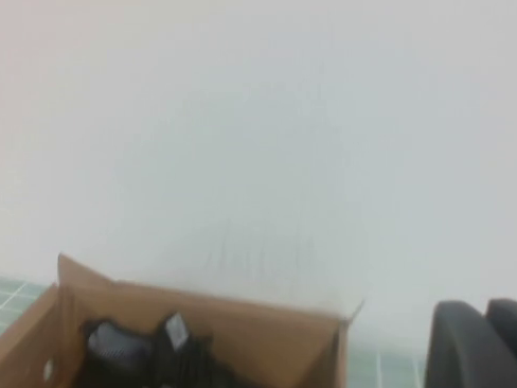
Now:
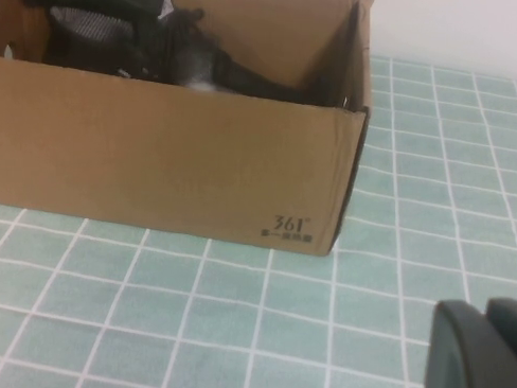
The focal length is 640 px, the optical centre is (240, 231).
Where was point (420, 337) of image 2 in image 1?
out of view
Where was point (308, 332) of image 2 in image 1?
out of view
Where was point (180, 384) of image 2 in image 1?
out of view
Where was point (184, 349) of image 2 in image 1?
out of view
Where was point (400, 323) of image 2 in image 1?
out of view
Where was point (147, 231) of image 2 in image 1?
out of view
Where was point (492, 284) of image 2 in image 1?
out of view
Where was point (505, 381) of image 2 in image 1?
on the gripper
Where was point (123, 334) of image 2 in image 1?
out of view
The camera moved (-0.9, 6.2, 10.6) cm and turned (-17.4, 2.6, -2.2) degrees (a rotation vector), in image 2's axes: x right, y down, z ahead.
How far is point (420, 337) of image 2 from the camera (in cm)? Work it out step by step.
Match in image 1: out of view, so can't triangulate
Depth ≈ 43.8 cm
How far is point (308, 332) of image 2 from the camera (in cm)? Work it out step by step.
Match in image 1: out of view, so can't triangulate
Depth ≈ 43.3 cm
